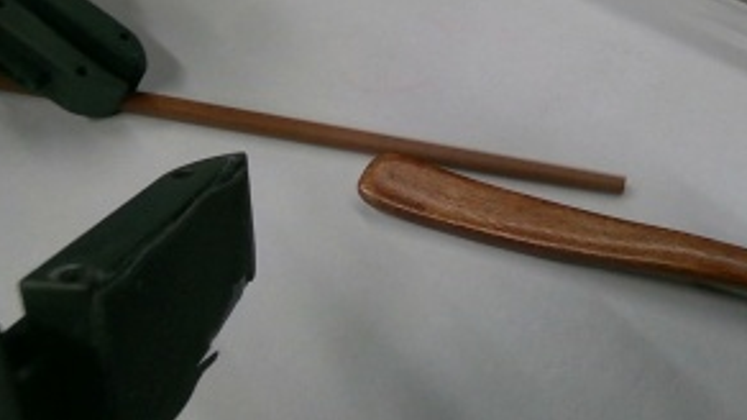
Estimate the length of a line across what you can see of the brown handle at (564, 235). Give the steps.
Real size ~ 1.3 cm
Edge pixels: (559, 257), (573, 207)
Apparent size = sqrt((573 - 559)**2 + (257 - 207)**2) = 52 px
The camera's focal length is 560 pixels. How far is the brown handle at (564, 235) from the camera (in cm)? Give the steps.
Distance from the camera = focal length * real size / apparent size = 560 * 1.3 / 52 = 14.0 cm
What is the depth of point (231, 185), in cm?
7.4
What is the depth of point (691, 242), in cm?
12.5
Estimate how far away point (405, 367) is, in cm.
12.1
